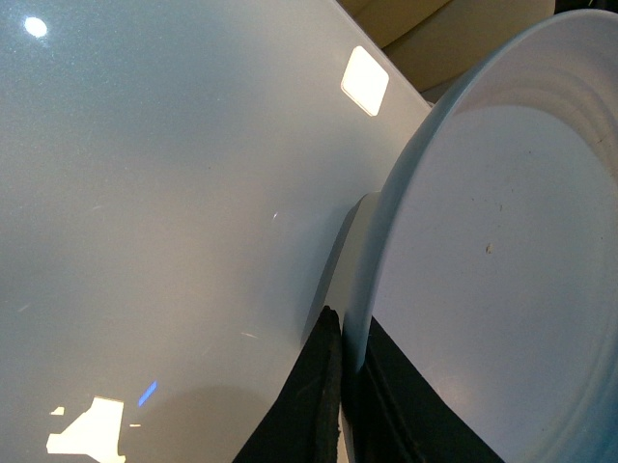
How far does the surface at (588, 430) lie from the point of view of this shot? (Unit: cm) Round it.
18 cm

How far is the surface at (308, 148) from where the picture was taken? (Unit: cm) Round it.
49 cm

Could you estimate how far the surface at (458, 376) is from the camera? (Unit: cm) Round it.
14 cm

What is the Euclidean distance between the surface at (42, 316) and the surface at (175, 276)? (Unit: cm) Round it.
11 cm

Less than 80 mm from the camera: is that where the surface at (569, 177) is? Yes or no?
No

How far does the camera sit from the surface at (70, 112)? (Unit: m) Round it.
0.33 m

